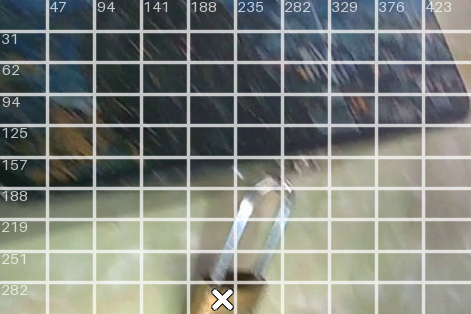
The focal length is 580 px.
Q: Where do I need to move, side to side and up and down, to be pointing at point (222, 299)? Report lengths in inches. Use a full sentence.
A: The alignment correction needed for point (222, 299) in the tool frame is 0.1 inches to the left and 4.1 inches down.
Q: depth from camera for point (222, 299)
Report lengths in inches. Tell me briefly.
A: The photo places point (222, 299) at a depth of 8.8 inches.
